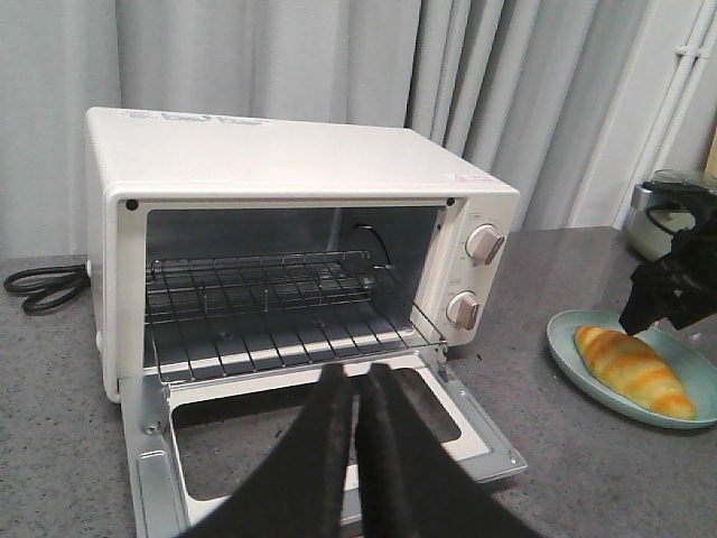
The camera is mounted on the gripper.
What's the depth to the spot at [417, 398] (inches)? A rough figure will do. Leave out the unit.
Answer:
20
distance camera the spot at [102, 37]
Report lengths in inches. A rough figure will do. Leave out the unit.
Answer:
23
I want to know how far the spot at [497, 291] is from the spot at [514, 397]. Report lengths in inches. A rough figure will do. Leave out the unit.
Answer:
9
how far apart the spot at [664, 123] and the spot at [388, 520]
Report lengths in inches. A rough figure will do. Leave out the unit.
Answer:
46
